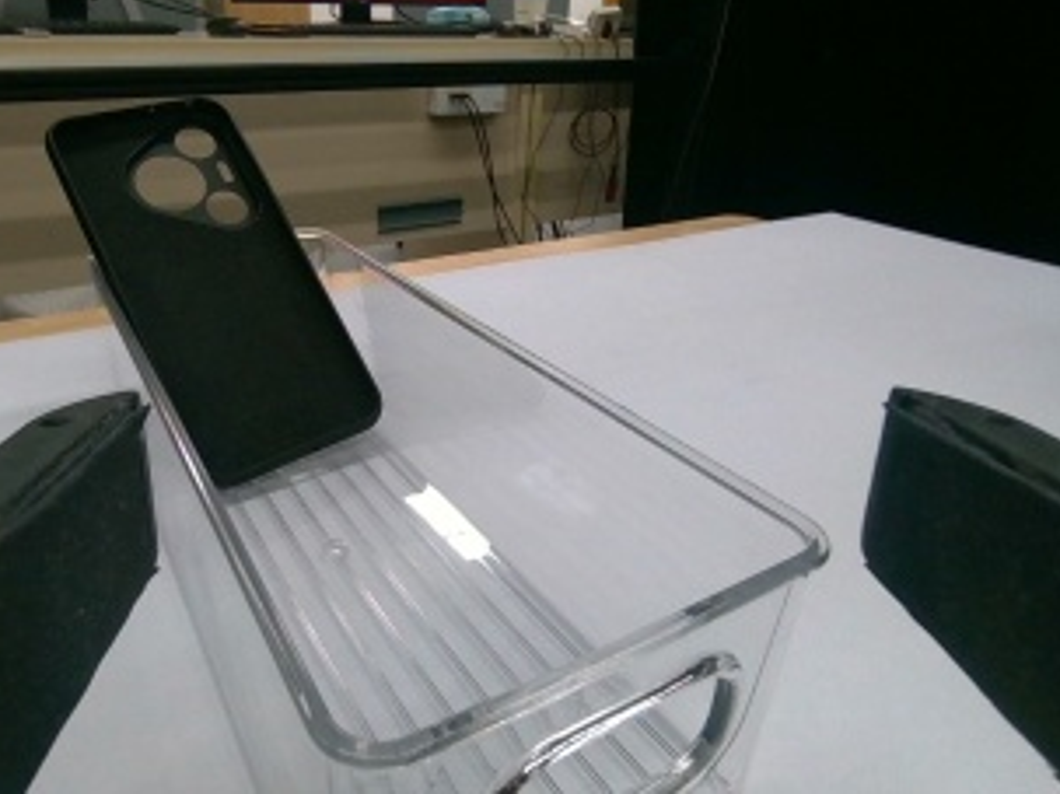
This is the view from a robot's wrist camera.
1. How wide do my fingers need to spread to hold the black phone case at <204, 264>?
7.7 centimeters
2. What's the camera depth reading for the black phone case at <204, 264>?
30.5 centimeters
